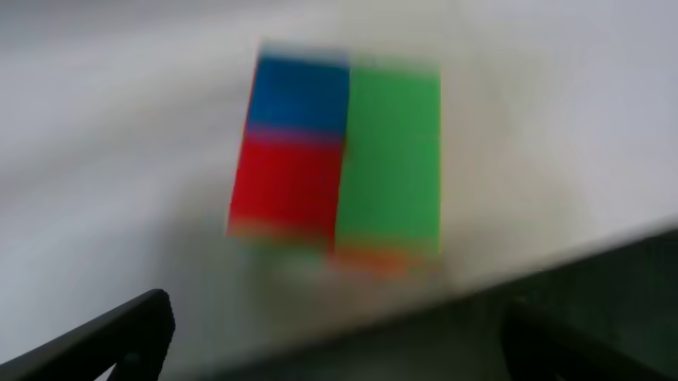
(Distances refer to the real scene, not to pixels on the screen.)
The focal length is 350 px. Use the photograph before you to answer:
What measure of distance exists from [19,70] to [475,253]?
20.0cm

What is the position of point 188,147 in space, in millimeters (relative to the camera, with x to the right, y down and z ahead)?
(-60, -19, 139)

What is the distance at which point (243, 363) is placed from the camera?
0.383 ft

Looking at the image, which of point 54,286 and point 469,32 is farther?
point 469,32

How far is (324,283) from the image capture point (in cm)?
12.7

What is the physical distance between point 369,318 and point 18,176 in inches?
5.58

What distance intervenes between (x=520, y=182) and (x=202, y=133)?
13.4 centimetres

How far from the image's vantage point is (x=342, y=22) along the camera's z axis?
16.4 centimetres

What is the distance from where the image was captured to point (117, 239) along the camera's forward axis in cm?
12.6

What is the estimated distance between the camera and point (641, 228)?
0.14 meters

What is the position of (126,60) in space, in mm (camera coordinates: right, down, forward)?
(-91, -57, 148)

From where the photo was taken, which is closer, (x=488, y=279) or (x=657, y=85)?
(x=488, y=279)

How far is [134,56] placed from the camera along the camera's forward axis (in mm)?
149

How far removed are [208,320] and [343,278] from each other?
0.163 ft

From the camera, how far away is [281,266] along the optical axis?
0.13 m

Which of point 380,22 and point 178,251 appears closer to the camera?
point 178,251

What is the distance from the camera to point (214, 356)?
0.383 ft

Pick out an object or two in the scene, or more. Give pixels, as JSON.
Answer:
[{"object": "multicoloured block", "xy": [337, 159]}]
